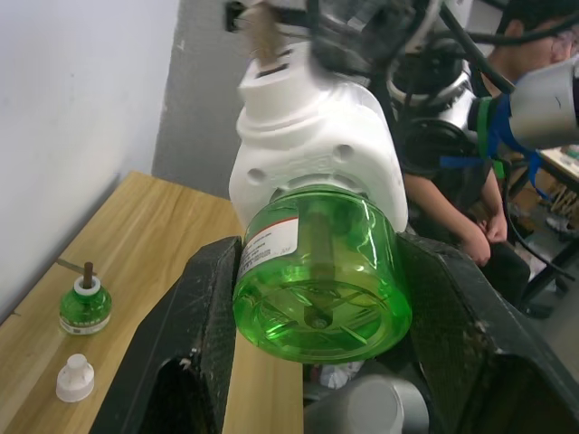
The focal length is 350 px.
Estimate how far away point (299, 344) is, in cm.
9.2
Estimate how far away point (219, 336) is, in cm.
7.0
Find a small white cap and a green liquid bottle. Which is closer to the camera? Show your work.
Small white cap: pixel (74, 378), depth ~ 29.8 cm
Green liquid bottle: pixel (317, 275), depth ~ 7.6 cm
Comparison: 7.6 < 29.8
Answer: green liquid bottle
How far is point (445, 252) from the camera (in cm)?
7.6
